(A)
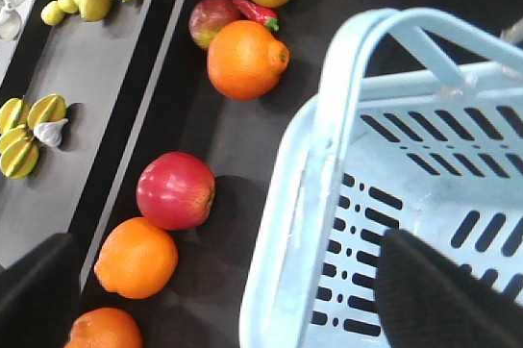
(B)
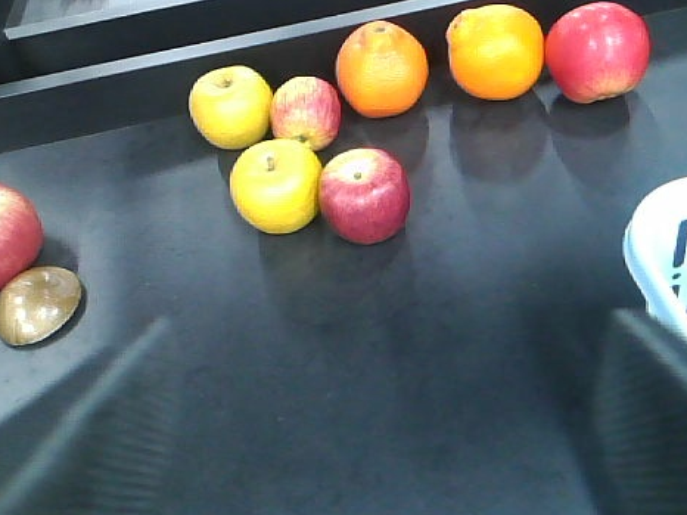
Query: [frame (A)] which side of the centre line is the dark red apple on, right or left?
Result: left
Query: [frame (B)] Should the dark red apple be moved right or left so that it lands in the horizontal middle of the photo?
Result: left
